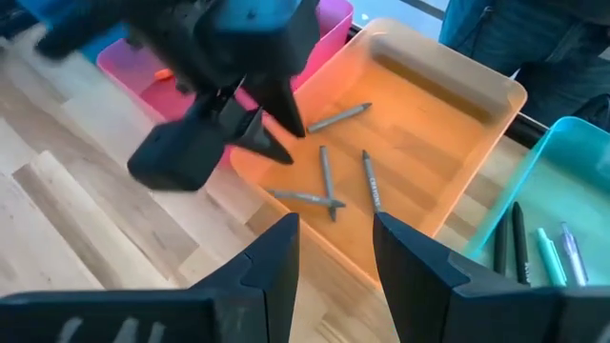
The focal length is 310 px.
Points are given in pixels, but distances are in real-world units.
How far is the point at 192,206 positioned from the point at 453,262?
1.019 feet

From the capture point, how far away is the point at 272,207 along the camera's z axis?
13.04 inches

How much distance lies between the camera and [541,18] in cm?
41.5

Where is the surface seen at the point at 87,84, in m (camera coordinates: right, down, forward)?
(-0.303, -0.119, 0.414)

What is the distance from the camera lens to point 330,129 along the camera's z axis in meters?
0.374

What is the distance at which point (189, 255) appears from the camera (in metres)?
0.310

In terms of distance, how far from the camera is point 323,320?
0.925 ft

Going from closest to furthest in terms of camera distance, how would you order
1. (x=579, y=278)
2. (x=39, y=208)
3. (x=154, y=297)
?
1. (x=154, y=297)
2. (x=579, y=278)
3. (x=39, y=208)

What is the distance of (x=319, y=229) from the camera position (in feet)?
1.052

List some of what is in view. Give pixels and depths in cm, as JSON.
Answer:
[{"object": "crayons", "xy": [327, 181], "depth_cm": 33.9}, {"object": "teal bin pens", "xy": [547, 250], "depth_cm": 29.9}]

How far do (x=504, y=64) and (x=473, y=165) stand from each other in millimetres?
280

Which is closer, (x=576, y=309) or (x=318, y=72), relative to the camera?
(x=576, y=309)

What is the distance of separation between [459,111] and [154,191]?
1.222ft

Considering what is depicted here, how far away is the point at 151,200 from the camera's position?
337 mm

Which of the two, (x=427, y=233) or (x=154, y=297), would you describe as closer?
(x=154, y=297)

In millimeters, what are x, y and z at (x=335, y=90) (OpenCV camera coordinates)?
(30, -101, 384)

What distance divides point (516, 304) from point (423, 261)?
0.089 feet

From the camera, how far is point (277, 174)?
1.144 feet
